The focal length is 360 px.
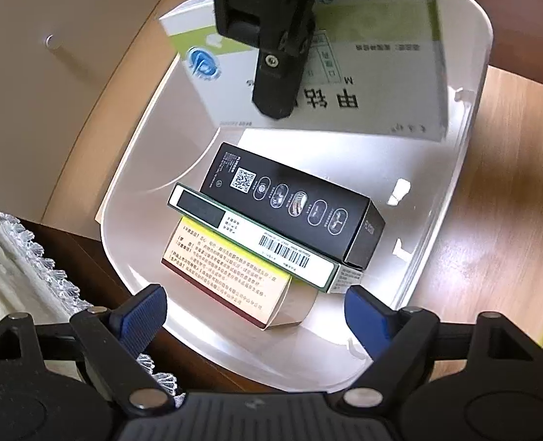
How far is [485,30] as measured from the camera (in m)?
0.18

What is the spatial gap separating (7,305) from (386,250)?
454 millimetres

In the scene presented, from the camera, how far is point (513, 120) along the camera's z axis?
25.9 cm

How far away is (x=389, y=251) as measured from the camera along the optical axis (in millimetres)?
281

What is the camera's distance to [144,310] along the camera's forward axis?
11.9 cm

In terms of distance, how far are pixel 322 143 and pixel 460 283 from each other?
16.9cm

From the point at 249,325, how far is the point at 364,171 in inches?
6.19

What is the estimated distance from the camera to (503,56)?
1.573 ft

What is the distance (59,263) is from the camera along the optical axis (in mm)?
725

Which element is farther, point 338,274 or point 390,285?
point 390,285

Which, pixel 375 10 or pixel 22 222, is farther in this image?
pixel 22 222

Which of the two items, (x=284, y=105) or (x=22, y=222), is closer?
(x=284, y=105)

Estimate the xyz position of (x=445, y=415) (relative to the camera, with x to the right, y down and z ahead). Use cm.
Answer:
(3.2, 3.6, 5.5)

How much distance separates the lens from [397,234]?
0.28 meters

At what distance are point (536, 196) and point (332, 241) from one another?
0.598 ft

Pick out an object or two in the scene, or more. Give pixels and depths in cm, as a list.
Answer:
- white bin (423, 180): 27.9 cm

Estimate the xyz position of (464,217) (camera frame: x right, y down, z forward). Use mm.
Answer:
(154, -1, 265)

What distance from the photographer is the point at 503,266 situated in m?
0.24
